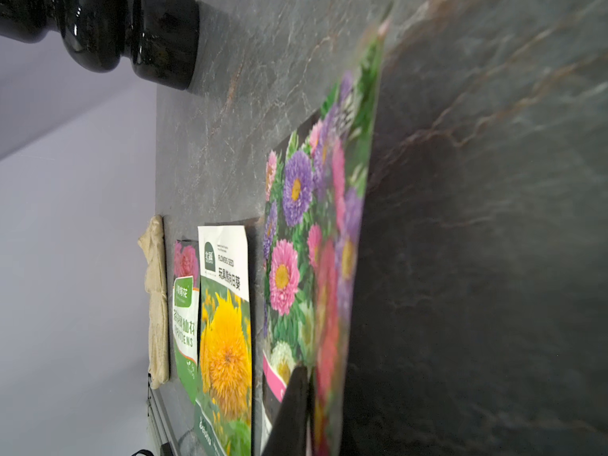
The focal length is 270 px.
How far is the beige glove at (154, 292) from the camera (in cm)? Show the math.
Real size ≈ 24.3 cm
Edge pixels: (149, 221), (161, 383)
Size in pixels = √((161 - 149)² + (383 - 221)²) = 162 px
Depth = focal length × real size / size in pixels = 270 × 24.3 / 162 = 40.5 cm
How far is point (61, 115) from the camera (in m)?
0.493
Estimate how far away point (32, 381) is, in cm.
46.8
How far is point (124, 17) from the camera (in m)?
0.250
